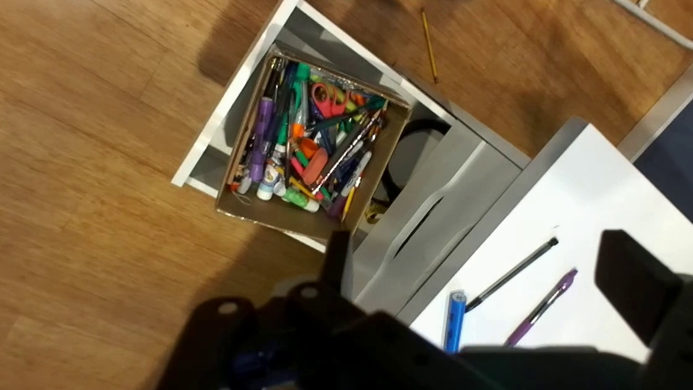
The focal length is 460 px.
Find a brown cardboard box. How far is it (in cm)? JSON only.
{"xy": [293, 217], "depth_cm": 69.4}
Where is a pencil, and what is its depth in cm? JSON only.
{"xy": [429, 47], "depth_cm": 114.0}
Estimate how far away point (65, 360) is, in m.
1.303
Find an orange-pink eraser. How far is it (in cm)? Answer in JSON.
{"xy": [315, 166], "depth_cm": 66.7}
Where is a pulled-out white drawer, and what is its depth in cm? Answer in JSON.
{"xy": [215, 126], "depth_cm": 66.6}
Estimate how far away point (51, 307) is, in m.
1.224
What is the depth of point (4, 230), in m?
1.111
